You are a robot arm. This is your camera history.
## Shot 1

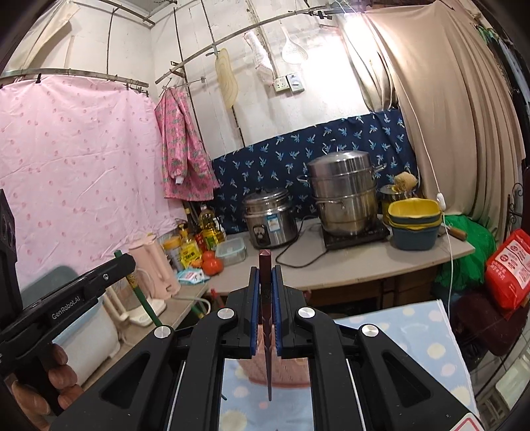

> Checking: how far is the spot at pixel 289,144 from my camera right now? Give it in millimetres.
1069 mm
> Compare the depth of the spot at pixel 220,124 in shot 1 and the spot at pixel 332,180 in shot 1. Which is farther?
the spot at pixel 220,124 in shot 1
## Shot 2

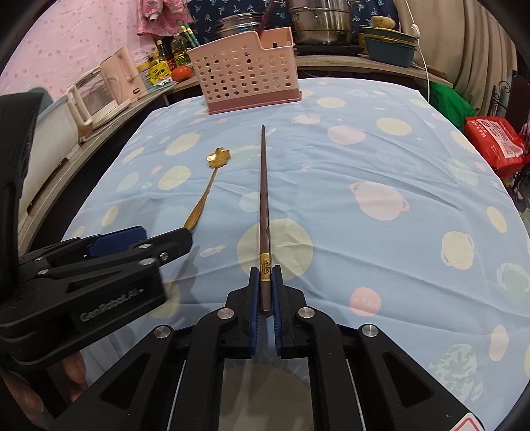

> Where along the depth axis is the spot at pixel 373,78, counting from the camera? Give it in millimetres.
550 mm
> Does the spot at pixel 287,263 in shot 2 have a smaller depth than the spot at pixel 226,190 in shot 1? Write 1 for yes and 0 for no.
1
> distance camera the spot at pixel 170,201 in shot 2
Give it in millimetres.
202 mm
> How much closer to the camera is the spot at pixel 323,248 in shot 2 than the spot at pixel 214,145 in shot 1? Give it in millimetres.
1145 mm
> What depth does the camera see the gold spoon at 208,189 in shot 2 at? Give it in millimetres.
201 mm
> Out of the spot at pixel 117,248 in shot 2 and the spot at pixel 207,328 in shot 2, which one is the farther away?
the spot at pixel 117,248 in shot 2
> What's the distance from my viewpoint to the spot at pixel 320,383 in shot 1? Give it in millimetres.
43 mm
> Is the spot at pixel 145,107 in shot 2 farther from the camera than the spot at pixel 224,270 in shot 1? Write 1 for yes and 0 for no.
0
